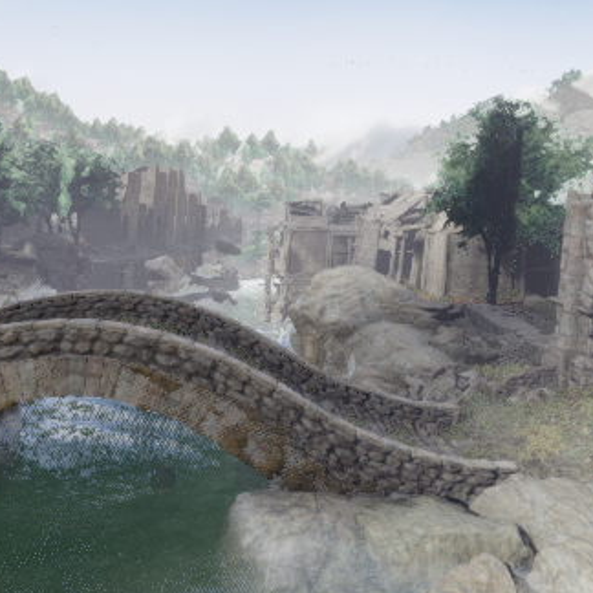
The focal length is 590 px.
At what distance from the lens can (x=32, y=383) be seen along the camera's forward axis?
43.9 feet

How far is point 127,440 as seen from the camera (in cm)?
2004

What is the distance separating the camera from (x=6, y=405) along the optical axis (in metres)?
13.4

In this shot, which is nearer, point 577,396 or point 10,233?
point 577,396

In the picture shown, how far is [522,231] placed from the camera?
3596 cm

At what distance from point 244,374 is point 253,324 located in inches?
1180

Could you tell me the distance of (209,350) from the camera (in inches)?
538

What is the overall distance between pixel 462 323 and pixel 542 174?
10.7 m

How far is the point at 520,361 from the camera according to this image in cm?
2332

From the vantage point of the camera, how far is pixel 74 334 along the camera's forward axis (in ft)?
43.7

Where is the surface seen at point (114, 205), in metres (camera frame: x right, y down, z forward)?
(-24.61, -12.56, 78.19)

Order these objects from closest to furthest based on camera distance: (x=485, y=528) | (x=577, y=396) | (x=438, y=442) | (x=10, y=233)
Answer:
1. (x=485, y=528)
2. (x=438, y=442)
3. (x=577, y=396)
4. (x=10, y=233)

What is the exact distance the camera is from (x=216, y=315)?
1728cm

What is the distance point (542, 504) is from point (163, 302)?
10.7m

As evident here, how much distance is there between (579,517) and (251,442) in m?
7.06

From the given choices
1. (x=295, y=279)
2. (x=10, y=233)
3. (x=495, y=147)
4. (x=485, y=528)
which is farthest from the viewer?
(x=10, y=233)

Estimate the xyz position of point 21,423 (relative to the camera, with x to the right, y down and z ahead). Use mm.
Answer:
(-8675, 3840, 19363)

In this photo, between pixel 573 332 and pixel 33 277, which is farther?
pixel 33 277

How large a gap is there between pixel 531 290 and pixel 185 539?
36092 millimetres

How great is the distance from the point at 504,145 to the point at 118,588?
3128 cm

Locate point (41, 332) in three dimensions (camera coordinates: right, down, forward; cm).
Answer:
(-564, 70, 1325)

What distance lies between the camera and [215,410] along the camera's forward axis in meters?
13.9

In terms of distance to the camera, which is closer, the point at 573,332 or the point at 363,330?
the point at 573,332
